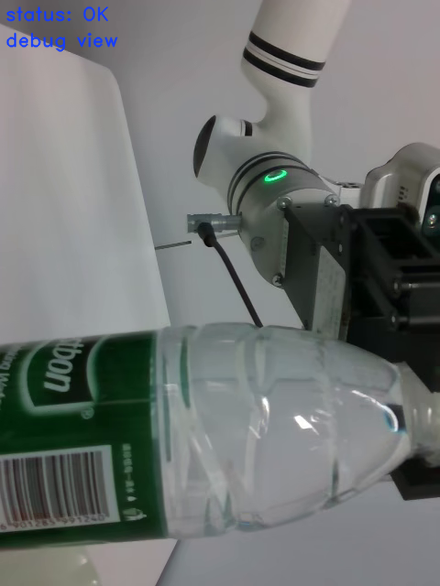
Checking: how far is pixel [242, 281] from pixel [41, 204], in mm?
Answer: Taking depth into account, pixel [242, 281] and pixel [41, 204] are 338 millimetres apart.
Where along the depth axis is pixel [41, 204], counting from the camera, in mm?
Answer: Measured from the camera, pixel [41, 204] is 508 millimetres away.
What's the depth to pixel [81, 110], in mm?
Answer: The distance between the lens and pixel [81, 110] is 608 millimetres.
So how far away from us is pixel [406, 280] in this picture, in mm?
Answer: The distance from the camera to pixel [406, 280] comes out to 117 millimetres.
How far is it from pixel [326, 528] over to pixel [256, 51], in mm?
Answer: The 3D distance between pixel [326, 528] and pixel [256, 51] comes to 560 millimetres.
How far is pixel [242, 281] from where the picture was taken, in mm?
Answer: Pixel [242, 281] is at a depth of 778 millimetres.
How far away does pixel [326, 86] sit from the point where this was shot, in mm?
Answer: As far as I can tell, pixel [326, 86] is 685 millimetres from the camera.
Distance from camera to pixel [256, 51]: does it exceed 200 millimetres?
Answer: yes
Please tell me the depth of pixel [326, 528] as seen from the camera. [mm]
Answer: As far as I can tell, pixel [326, 528] is 691 millimetres from the camera.
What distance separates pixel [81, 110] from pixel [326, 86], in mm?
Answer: The distance of pixel [81, 110] from pixel [326, 86] is about 298 millimetres.
